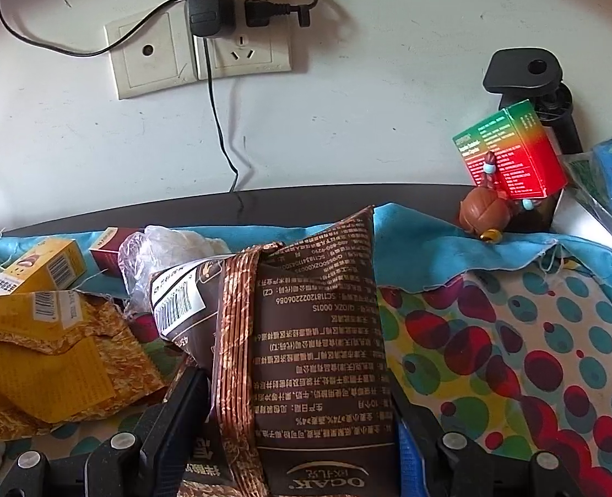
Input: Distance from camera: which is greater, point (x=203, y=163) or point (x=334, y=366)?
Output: point (x=203, y=163)
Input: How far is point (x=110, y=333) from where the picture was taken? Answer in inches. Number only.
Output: 7
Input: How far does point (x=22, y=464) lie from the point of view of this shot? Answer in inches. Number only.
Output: 2
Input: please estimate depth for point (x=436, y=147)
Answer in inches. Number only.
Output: 13
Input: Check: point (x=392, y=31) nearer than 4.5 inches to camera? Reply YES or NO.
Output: NO
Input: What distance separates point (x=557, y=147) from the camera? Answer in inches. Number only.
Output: 11
